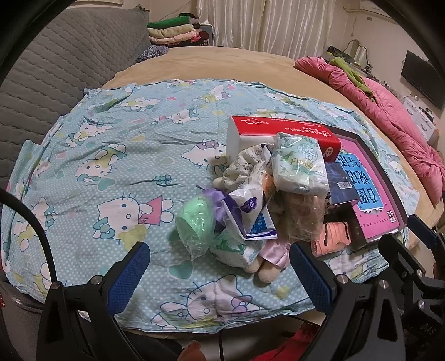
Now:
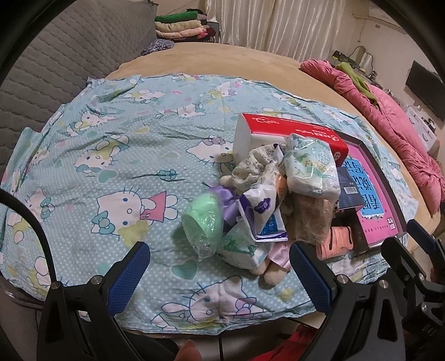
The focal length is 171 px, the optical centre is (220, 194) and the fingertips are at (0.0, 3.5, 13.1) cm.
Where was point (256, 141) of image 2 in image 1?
[245, 142]
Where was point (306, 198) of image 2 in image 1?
[295, 196]
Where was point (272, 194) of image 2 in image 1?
[258, 193]
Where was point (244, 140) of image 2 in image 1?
[234, 142]
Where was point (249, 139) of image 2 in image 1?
[238, 141]
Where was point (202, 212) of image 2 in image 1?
[193, 214]
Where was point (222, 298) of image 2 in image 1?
[218, 296]
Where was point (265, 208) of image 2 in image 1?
[252, 207]
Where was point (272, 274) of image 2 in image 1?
[266, 272]
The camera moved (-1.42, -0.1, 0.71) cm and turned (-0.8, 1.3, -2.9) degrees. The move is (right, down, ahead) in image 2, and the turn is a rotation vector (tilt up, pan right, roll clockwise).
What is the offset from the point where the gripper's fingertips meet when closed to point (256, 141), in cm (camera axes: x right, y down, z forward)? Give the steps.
Match in image 1: (245, 142)
Lens distortion: too large to triangulate
Depth ≈ 19.7 cm
Right of the camera ≈ 4.3 cm
Down from the camera ≈ -6.4 cm
Offset = (right, down, depth) - fingertips = (4.3, -6.4, 19.7) - (0.0, 3.5, 13.1) = (4.3, -9.9, 6.6) cm
Would closing now pinch that exact spot? no
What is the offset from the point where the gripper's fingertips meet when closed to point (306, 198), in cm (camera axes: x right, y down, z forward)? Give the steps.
Match in image 1: (295, 196)
Lens distortion: too large to triangulate
Depth ≈ 15.8 cm
Right of the camera ≈ 8.7 cm
Down from the camera ≈ 0.5 cm
Offset = (right, down, depth) - fingertips = (8.7, 0.5, 15.8) - (0.0, 3.5, 13.1) = (8.7, -3.0, 2.7) cm
Would closing now pinch that exact spot? no
